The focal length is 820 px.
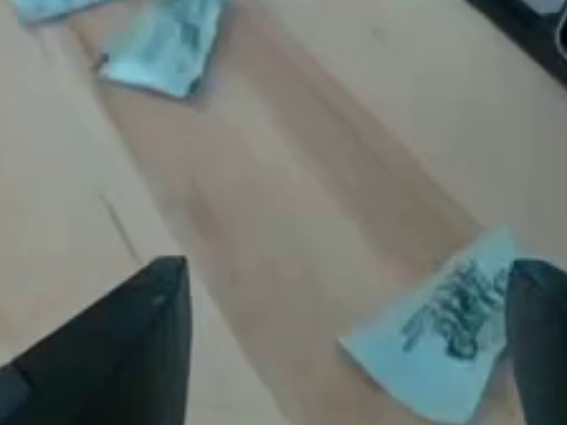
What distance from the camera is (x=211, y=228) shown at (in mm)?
211

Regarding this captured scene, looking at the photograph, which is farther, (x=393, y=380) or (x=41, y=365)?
(x=393, y=380)

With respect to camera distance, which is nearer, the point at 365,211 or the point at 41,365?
the point at 41,365

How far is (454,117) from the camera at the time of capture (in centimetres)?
25.0

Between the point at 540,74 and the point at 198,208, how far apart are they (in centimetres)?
12.8

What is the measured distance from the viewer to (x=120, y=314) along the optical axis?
88mm

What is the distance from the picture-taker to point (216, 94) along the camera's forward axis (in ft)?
0.803

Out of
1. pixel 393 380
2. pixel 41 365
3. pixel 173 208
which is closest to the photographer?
pixel 41 365

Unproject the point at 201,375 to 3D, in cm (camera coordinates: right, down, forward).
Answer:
(-1.8, 3.6, 18.4)

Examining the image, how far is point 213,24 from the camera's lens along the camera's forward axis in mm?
259

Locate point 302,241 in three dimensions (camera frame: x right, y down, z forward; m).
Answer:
(0.005, 0.007, 0.212)

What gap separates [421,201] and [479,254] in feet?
0.087

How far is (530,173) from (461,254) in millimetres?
45

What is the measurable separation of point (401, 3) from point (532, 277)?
0.666ft

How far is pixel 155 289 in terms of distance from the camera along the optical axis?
3.77 inches

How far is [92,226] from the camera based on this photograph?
207 mm

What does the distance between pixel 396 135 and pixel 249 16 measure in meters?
0.069

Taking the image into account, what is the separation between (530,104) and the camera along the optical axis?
0.257 metres

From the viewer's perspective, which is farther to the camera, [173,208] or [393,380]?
[173,208]

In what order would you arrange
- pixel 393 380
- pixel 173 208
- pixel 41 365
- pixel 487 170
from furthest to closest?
1. pixel 487 170
2. pixel 173 208
3. pixel 393 380
4. pixel 41 365

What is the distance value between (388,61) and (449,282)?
0.092 meters

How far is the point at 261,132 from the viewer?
0.236 metres

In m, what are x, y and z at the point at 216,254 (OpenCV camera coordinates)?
(-0.017, 0.010, 0.206)
